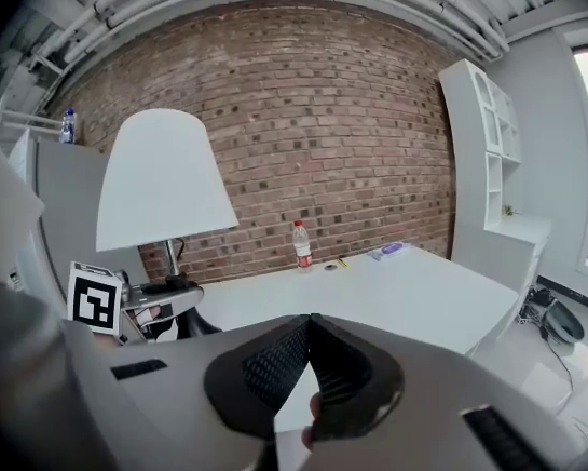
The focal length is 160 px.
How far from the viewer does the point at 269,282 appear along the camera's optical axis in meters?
0.673

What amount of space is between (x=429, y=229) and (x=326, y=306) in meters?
1.031

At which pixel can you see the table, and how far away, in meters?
(396, 292), 0.453 meters

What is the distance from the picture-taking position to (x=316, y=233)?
2.889 ft

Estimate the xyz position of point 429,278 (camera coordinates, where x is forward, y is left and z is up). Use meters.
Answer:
(0.461, -0.480, -0.155)

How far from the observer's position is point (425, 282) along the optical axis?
0.448 meters

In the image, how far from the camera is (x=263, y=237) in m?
0.861

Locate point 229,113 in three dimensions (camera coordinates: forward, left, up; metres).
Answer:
(0.697, 0.341, 0.613)

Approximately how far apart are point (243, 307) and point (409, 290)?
0.562 meters

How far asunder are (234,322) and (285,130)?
2.810 feet

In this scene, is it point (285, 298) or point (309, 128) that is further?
point (309, 128)

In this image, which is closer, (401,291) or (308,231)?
(401,291)

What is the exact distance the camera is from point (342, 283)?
1.875 ft

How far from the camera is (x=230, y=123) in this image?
71.1 centimetres

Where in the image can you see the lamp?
(164, 178)

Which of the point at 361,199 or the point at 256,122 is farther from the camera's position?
the point at 361,199

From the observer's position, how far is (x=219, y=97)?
670mm

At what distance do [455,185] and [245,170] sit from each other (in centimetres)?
149.3

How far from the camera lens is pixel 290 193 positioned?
0.819 meters
